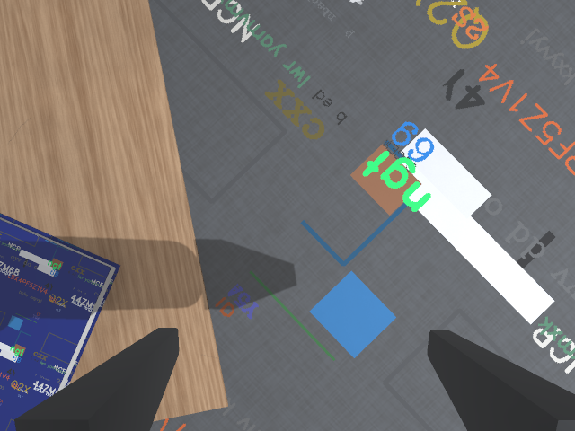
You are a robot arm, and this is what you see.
Point [59, 168] is at a depth of 182 millimetres.
Distance from the fingertips to point [259, 169]: 102 millimetres.
Point [218, 197] is located 100 millimetres from the end effector's fingertips.
Seen from the wrist camera, point [59, 168] sits off the gripper axis vertically, at 59 millimetres up.
Measured left/right from the fingertips, point [59, 168] sits 137 millimetres left.
